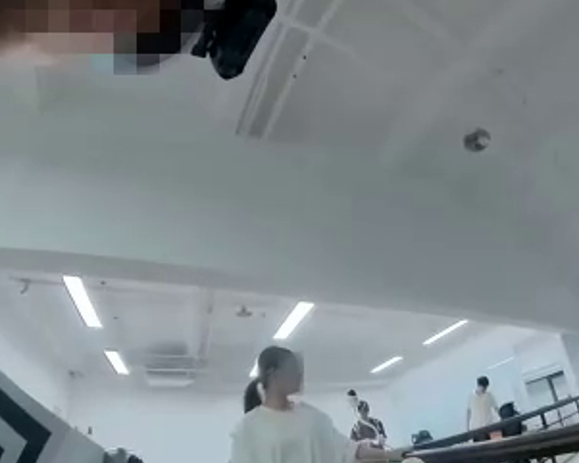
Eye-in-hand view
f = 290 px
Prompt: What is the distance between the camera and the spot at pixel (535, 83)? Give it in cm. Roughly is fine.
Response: I'd estimate 191 centimetres.

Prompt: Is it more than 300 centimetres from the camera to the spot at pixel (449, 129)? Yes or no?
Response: no

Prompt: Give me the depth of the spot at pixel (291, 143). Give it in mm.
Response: Approximately 2714 millimetres.

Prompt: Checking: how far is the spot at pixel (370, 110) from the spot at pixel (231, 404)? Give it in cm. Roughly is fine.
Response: Estimated: 558 centimetres.

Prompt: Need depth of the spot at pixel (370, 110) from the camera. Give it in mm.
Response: 2450 millimetres.

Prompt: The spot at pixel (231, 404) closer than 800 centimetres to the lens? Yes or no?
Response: yes

